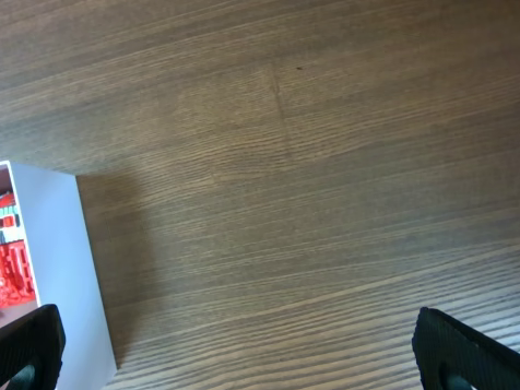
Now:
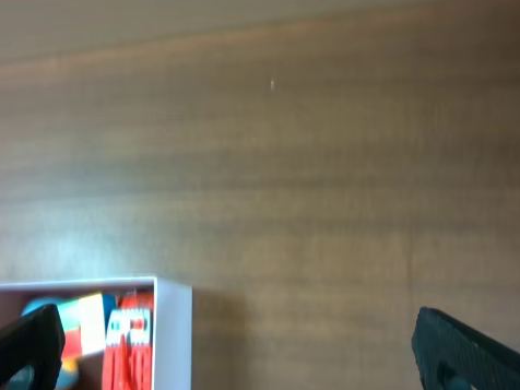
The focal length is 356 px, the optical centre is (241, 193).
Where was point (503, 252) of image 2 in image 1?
[361, 67]
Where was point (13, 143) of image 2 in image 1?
out of view
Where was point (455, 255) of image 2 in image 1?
[319, 80]
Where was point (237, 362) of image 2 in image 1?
[135, 235]
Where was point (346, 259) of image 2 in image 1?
[219, 110]
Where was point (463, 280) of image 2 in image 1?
[329, 102]
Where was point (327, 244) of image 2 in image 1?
[197, 99]
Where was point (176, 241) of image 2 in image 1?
[41, 137]
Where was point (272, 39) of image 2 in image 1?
out of view
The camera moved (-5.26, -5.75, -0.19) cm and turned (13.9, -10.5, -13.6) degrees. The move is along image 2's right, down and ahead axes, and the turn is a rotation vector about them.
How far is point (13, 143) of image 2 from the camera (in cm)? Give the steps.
Match in image 1: out of view, so can't triangulate
Depth by eye: about 49.0 cm
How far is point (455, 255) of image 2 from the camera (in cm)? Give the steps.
Match in image 1: (319, 80)
Lens distortion: small
Corrected for the turn = (319, 80) rotated by (-13.9, 10.5, 13.6) degrees = (401, 195)
Parallax in y = 195 - 255 = -60 px
Pixels from centre = 195 - 193 = 2 px
Depth = (focal length * move down - pixels from centre * move ahead) / parallax = (356 * (-5.75) - 2 * (-0.19)) / (-60) = (-2047 - (-0.38)) / (-60) = -2046.62 / (-60) = 34.1 cm
